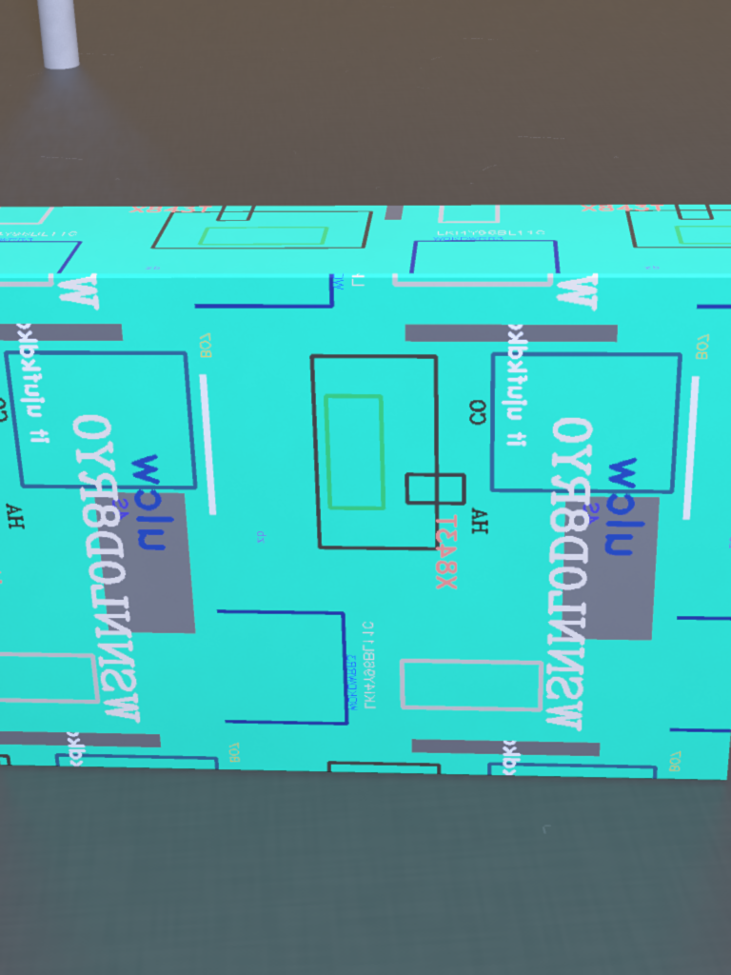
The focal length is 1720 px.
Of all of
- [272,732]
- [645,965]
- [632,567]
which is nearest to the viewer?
[645,965]

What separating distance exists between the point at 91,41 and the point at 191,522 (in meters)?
1.08

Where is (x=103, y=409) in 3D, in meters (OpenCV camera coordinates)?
(-0.071, -0.021, 0.466)

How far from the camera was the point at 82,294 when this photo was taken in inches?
17.76

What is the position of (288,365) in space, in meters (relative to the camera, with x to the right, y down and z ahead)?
(-0.020, -0.032, 0.456)

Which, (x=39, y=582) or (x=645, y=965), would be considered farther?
(x=39, y=582)

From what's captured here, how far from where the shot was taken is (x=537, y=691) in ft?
1.63

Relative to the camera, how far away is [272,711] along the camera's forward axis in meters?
0.51

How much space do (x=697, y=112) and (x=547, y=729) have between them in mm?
795

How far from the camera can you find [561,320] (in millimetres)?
445

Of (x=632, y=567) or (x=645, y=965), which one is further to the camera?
(x=632, y=567)

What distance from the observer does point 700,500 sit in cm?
46.5

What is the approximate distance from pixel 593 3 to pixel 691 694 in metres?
1.19

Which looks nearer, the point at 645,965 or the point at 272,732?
the point at 645,965

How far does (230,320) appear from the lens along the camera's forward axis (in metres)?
0.45

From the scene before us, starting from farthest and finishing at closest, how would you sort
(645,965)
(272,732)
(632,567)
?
(272,732) > (632,567) > (645,965)

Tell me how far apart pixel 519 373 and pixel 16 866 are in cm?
19.4

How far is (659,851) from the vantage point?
18.78 inches

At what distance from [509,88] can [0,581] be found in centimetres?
87.8

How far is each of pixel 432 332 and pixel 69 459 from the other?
107 mm

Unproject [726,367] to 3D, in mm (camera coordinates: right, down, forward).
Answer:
(94, -31, 448)

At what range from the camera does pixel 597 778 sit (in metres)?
0.51

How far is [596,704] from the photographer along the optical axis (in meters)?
0.50
